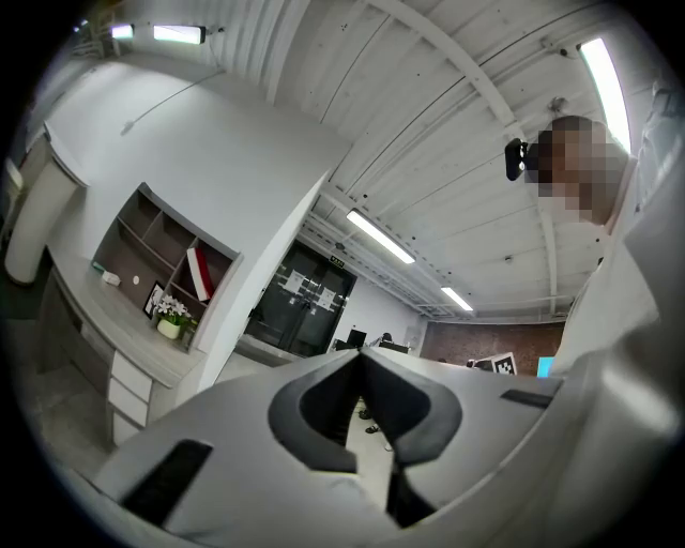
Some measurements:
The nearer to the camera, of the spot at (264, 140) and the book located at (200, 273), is the book located at (200, 273).
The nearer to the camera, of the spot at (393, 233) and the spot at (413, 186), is the spot at (413, 186).
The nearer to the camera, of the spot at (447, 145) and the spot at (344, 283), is the spot at (447, 145).
